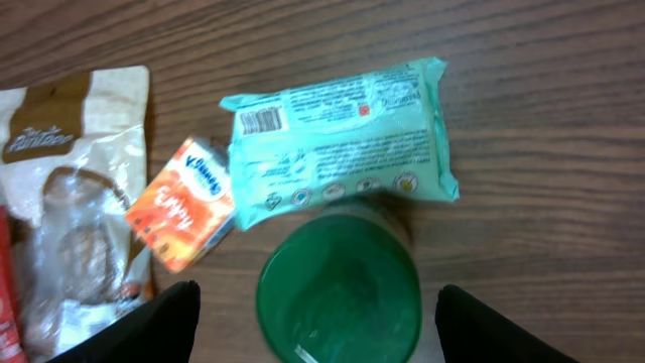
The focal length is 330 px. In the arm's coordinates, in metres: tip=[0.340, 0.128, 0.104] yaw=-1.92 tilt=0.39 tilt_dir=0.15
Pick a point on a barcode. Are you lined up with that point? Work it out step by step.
Barcode: at (260, 120)
Where the gripper would land: (326, 285)
Error right in the image ≈ -0.053 m
Error up in the image ≈ 0.061 m
Image right, in the arm's axes = (cos(yaw), sin(yaw)) = (cos(-1.92), sin(-1.92)) = (-0.342, -0.940)
Image up, in the arm's axes = (-sin(yaw), cos(yaw)) = (0.940, -0.342)
Move = error right * image right + error up * image up = -0.053 * (-0.342, -0.940) + 0.061 * (0.940, -0.342) = (0.075, 0.029) m
Target = tip + move = (0.340, 0.128) + (0.075, 0.029) = (0.415, 0.157) m
Length of the move = sqrt(0.075^2 + 0.029^2) = 0.080 m
Lined up (within 0.02 m)? 0.080 >= 0.02, so no
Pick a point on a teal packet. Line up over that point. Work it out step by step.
Teal packet: at (339, 137)
Where the gripper would land: (326, 285)
Error right in the image ≈ -0.008 m (measured in the arm's xy plane; from this camera angle, the point appears right of the landing spot)
Error up in the image ≈ 0.050 m
Image right, in the arm's axes = (cos(yaw), sin(yaw)) = (cos(-1.92), sin(-1.92)) = (-0.342, -0.940)
Image up, in the arm's axes = (-sin(yaw), cos(yaw)) = (0.940, -0.342)
Move = error right * image right + error up * image up = -0.008 * (-0.342, -0.940) + 0.050 * (0.940, -0.342) = (0.050, -0.010) m
Target = tip + move = (0.340, 0.128) + (0.050, -0.010) = (0.390, 0.118) m
Length of the move = sqrt(0.050^2 + (-0.010)^2) = 0.051 m
Already lined up (within 0.02 m)? 0.051 >= 0.02, so no
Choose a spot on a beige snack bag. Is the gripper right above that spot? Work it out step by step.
Beige snack bag: at (73, 144)
Where the gripper would land: (326, 285)
Error right in the image ≈ -0.187 m
Error up in the image ≈ 0.046 m
Image right, in the arm's axes = (cos(yaw), sin(yaw)) = (cos(-1.92), sin(-1.92)) = (-0.342, -0.940)
Image up, in the arm's axes = (-sin(yaw), cos(yaw)) = (0.940, -0.342)
Move = error right * image right + error up * image up = -0.187 * (-0.342, -0.940) + 0.046 * (0.940, -0.342) = (0.107, 0.160) m
Target = tip + move = (0.340, 0.128) + (0.107, 0.160) = (0.447, 0.288) m
Length of the move = sqrt(0.107^2 + 0.160^2) = 0.192 m
Lined up (within 0.02 m)? 0.192 >= 0.02, so no
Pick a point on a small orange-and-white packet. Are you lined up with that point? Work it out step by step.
Small orange-and-white packet: at (179, 216)
Where the gripper would land: (326, 285)
Error right in the image ≈ -0.107 m
Error up in the image ≈ 0.002 m
Image right, in the arm's axes = (cos(yaw), sin(yaw)) = (cos(-1.92), sin(-1.92)) = (-0.342, -0.940)
Image up, in the arm's axes = (-sin(yaw), cos(yaw)) = (0.940, -0.342)
Move = error right * image right + error up * image up = -0.107 * (-0.342, -0.940) + 0.002 * (0.940, -0.342) = (0.038, 0.100) m
Target = tip + move = (0.340, 0.128) + (0.038, 0.100) = (0.378, 0.228) m
Length of the move = sqrt(0.038^2 + 0.100^2) = 0.107 m
Lined up (within 0.02 m)? 0.107 >= 0.02, so no
